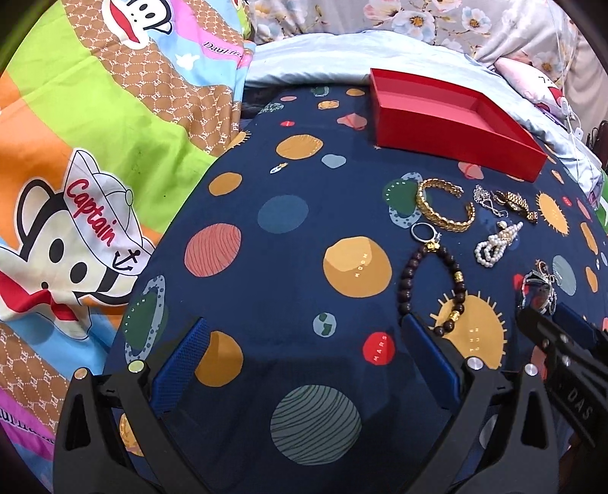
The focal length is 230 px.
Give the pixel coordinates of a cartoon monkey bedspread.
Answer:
[76, 171]

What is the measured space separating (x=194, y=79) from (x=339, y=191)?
1.281 ft

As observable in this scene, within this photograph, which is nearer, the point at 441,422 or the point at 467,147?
the point at 441,422

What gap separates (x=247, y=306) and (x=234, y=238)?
59mm

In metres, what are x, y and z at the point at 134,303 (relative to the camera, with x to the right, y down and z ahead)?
(-0.134, 0.045, 0.145)

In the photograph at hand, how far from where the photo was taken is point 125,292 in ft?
0.604

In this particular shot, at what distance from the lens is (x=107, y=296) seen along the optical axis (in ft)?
0.541

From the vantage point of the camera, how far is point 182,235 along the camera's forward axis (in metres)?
0.181

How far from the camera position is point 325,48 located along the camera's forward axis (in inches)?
21.66

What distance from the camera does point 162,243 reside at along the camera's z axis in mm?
179

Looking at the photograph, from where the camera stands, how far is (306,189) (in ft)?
0.661

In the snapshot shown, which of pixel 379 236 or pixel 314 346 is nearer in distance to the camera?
pixel 314 346

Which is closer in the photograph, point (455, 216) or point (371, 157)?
point (455, 216)

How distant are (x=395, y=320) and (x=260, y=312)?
0.083 meters

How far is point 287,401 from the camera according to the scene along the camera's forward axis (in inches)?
4.19

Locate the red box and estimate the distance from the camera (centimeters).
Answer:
(452, 122), 18.2 centimeters

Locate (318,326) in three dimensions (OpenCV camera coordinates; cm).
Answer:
(0.9, 4.7, 13.1)

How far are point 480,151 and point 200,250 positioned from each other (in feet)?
1.011

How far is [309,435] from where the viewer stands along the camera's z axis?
0.093 m

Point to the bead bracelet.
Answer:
(431, 289)
